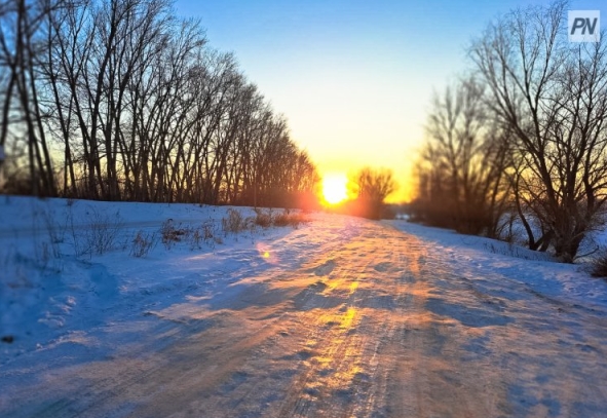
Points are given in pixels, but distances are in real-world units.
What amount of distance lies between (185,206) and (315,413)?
22688mm

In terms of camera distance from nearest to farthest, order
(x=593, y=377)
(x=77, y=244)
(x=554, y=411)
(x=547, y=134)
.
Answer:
(x=554, y=411)
(x=593, y=377)
(x=77, y=244)
(x=547, y=134)

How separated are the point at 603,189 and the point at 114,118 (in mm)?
28993

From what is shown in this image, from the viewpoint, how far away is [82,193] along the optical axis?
2016 cm

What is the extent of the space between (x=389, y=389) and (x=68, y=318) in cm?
403

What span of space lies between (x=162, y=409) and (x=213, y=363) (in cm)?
93

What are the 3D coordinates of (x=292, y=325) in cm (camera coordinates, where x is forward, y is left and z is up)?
(549, 15, -153)

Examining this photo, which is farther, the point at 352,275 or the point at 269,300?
the point at 352,275

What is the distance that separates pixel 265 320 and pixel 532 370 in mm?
3178

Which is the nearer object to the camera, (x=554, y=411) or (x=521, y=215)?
(x=554, y=411)

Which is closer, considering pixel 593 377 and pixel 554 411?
pixel 554 411

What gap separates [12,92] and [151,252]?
8.62m

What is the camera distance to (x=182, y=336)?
4986 mm

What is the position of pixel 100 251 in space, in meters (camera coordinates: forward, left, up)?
(8.71, 4.25, -0.88)

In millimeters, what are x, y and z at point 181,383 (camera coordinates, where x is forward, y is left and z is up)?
(3720, 1093, -1562)

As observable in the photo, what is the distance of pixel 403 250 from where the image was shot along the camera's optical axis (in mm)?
15882

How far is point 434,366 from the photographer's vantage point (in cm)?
420

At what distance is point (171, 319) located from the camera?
5592mm

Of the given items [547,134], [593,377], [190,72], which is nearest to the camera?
[593,377]

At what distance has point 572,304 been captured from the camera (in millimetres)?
7318

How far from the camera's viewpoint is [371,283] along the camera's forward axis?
850 cm

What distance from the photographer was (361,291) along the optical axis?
7.76m

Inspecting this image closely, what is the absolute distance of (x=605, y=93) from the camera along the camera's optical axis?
62.1 feet
